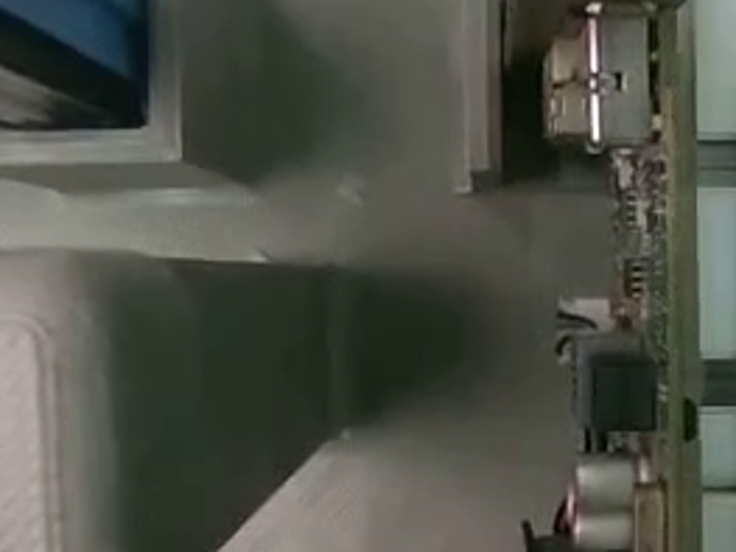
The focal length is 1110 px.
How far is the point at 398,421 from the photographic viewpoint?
196mm

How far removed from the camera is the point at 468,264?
0.194 meters

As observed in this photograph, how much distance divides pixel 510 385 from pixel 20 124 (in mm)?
89

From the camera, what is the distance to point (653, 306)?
4.66 inches

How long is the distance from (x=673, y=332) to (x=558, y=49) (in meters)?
0.034

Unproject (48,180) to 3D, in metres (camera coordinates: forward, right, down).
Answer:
(0.183, -0.050, -0.015)

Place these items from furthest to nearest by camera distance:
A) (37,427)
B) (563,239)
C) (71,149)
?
(563,239) > (71,149) > (37,427)

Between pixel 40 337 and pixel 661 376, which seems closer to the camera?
pixel 40 337

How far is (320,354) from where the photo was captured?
0.186 meters

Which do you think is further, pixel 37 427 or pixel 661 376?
pixel 661 376

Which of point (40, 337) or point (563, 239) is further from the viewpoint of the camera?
point (563, 239)

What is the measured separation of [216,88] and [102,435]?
0.122 meters

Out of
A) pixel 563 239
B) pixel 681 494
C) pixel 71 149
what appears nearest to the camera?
pixel 681 494

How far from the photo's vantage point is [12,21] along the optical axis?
125 mm

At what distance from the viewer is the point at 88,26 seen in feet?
0.477

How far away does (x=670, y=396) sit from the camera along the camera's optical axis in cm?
11.1

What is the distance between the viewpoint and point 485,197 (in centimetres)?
19.3

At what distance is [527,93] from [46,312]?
119 mm

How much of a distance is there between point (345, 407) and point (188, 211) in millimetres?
44

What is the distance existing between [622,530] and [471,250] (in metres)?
0.080

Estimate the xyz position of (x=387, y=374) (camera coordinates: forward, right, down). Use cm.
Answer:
(19.6, 0.4, 1.7)

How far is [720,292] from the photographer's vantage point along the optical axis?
0.638 ft

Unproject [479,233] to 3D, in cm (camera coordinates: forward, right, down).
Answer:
(19.4, 2.0, -0.7)
